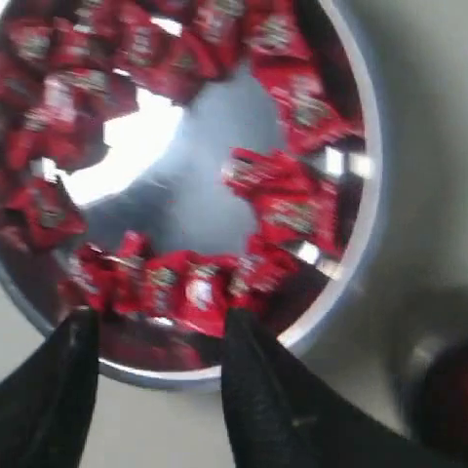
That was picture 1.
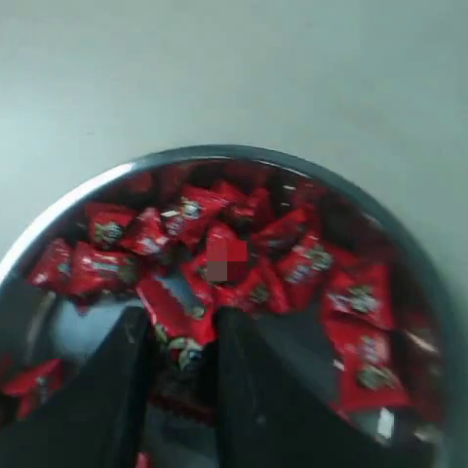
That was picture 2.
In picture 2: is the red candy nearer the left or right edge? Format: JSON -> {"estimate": "right"}
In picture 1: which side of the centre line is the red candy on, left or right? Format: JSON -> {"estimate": "left"}
